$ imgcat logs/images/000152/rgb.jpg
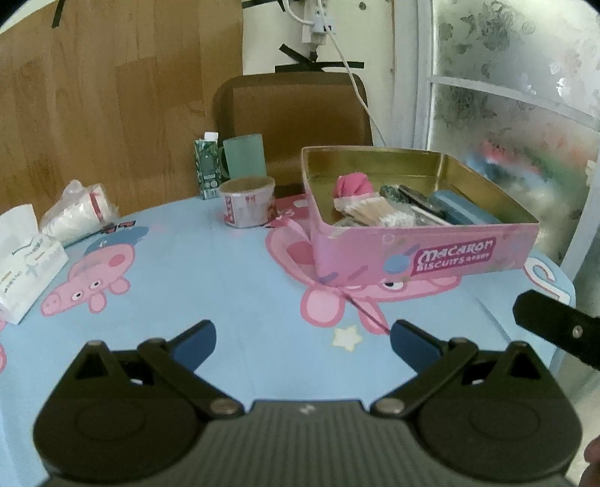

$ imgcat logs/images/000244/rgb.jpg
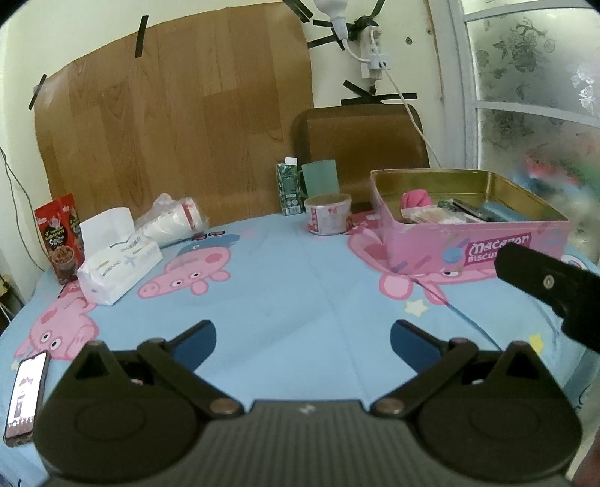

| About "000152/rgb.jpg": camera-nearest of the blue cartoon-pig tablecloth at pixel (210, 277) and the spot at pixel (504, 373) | The spot at pixel (504, 373) |
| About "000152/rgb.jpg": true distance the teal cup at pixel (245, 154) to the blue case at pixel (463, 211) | 39.2 cm |
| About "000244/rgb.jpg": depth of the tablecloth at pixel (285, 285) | 34.8 cm |
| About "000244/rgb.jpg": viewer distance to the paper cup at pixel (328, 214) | 45.3 cm |
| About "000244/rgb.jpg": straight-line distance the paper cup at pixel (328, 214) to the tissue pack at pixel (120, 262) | 35.1 cm |
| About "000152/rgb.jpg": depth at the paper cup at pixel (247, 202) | 36.4 cm |
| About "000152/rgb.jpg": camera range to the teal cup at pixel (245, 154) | 49.6 cm |
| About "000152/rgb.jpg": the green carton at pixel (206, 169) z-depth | 48.2 cm |
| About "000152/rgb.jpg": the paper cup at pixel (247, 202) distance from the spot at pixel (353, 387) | 26.7 cm |
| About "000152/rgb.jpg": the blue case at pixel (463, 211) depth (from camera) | 35.2 cm |
